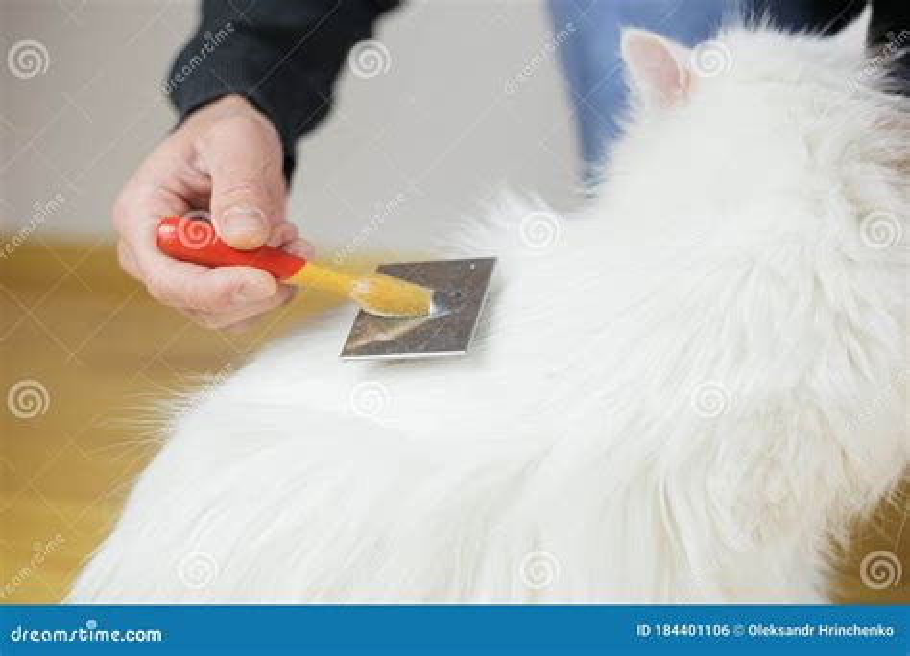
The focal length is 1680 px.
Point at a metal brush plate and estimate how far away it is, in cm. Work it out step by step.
Position in the image: (427, 328)
Edge pixels: (344, 359), (494, 265)
Apparent span = √((494 − 344)² + (359 − 265)²) = 177 px
Physical span ≈ 8.6 cm
Depth = focal length × physical span / apparent span = 1680 × 8.6 / 177 = 81.6 cm
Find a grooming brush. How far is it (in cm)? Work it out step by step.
Position in the image: (381, 294)
Edge pixels: (158, 236), (477, 321)
Apparent span = √((477 − 158)² + (321 − 236)²) = 330 px
Physical span ≈ 16.3 cm
Depth = focal length × physical span / apparent span = 1680 × 16.3 / 330 = 83.0 cm
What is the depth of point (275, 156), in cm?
89.4
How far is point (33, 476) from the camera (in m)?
0.96
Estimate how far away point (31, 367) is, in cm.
95.6
